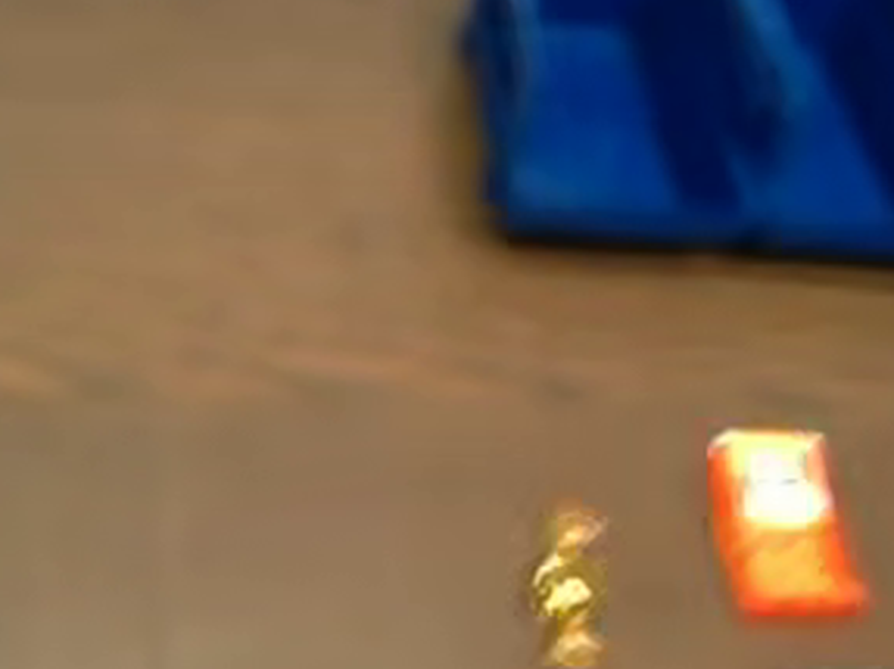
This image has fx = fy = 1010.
Which sideways nudge to the gold candy near (x=565, y=586) is the risky one with the orange packet near (x=777, y=536) nearby, left or right from the camera's view?
right
If a tracker's offset is estimated x minus true x (rightward positive), and it put the estimate on the orange packet near (x=777, y=536) when the truth was the gold candy near (x=565, y=586), is the offset negative or positive?
positive
